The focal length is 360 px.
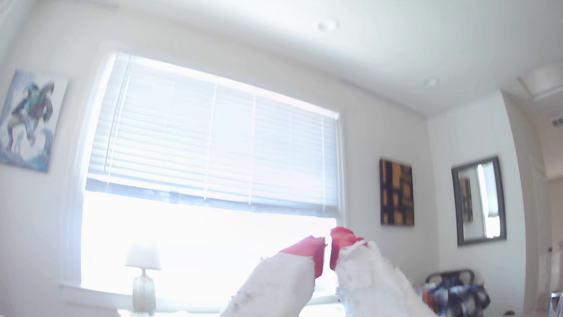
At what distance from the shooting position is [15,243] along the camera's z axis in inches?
58.42
